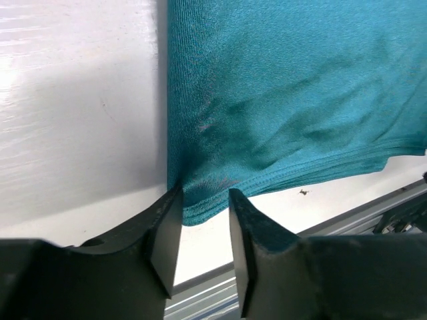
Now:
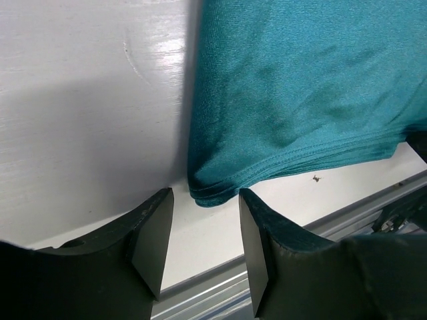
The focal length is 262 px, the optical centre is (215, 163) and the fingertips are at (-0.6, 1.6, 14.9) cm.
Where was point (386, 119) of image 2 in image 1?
[372, 136]
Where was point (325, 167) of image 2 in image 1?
[310, 182]
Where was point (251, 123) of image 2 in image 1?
[229, 152]
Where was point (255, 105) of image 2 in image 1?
[230, 136]
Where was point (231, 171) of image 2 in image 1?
[212, 192]
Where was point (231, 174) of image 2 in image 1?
[213, 195]
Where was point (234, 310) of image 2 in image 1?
[228, 310]
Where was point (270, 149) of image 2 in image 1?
[249, 171]
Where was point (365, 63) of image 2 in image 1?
[341, 91]
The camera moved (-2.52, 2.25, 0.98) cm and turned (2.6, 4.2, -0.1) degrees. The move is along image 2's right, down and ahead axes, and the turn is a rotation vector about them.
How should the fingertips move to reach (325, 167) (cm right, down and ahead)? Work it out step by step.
Same point in image 1: (310, 182)
Lens distortion: small
Corrected for the turn = (310, 182) rotated by (-2.6, -4.2, 0.1) degrees = (289, 194)
Shift in x = 289 − 325 = -36 px
Pixels from centre = 289 − 215 = 74 px
Depth = (focal length × move right − pixels from centre × move ahead) / shift = (262 × (-2.52) − 74 × 0.98) / (-36) = (-660.24 − 72.52) / (-36) = -732.76 / (-36) = 20.4 cm
Right of the camera = (x − centre x) × depth / focal length = (325 − 215) × 20.4 / 262 = 8.6 cm
Down from the camera = (y − centre y) × depth / focal length = (167 − 163) × 20.4 / 262 = 0.3 cm
From the fingertips = (right, down, depth) − fingertips = (8.6, 0.3, 20.4) − (-0.6, 1.6, 14.9) = (9.2, -1.3, 5.5) cm
Between the fingers? no
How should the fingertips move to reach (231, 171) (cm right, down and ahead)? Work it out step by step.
Same point in image 1: (212, 192)
Lens distortion: small
Corrected for the turn = (212, 192) rotated by (-2.6, -4.2, 0.1) degrees = (193, 204)
Shift in x = 193 − 231 = -38 px
Pixels from centre = 193 − 215 = -22 px
Depth = (focal length × move right − pixels from centre × move ahead) / shift = (262 × (-2.52) − (-22) × 0.98) / (-38) = (-660.24 − (-21.56)) / (-38) = -638.68 / (-38) = 16.8 cm
Right of the camera = (x − centre x) × depth / focal length = (231 − 215) × 16.8 / 262 = 1.0 cm
Down from the camera = (y − centre y) × depth / focal length = (171 − 163) × 16.8 / 262 = 0.5 cm
From the fingertips = (right, down, depth) − fingertips = (1.0, 0.5, 16.8) − (-0.6, 1.6, 14.9) = (1.6, -1.1, 1.9) cm
Between the fingers? no
